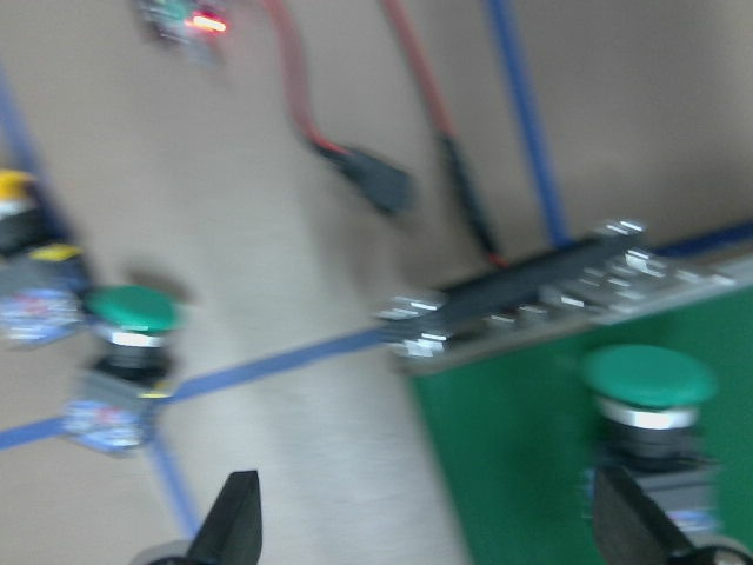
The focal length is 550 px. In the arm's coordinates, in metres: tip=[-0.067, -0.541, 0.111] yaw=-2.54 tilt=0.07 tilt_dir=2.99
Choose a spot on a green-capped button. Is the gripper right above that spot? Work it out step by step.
Green-capped button: pixel (639, 376)
Spot straight below the gripper: (392, 353)
Offset right in the picture ≈ 0.091 m
Offset up in the picture ≈ 0.012 m, after correcting for the viewing angle (in raw pixels, the point is below the landing spot)
Picture right, in the arm's axes = (cos(yaw), sin(yaw)) = (cos(-2.54), sin(-2.54)) = (-0.824, -0.566)
Picture up, in the arm's axes = (-sin(yaw), cos(yaw)) = (0.566, -0.824)
Move = offset right * picture right + offset up * picture up = 0.091 * (-0.824, -0.566) + 0.012 * (0.566, -0.824) = (-0.068, -0.061) m
New position = tip + move = (-0.067, -0.541) + (-0.068, -0.061) = (-0.135, -0.602) m
Distance to move = sqrt((-0.068)^2 + (-0.061)^2) = 0.091 m
Lined up (within 0.02 m)? 0.091 >= 0.02, so no
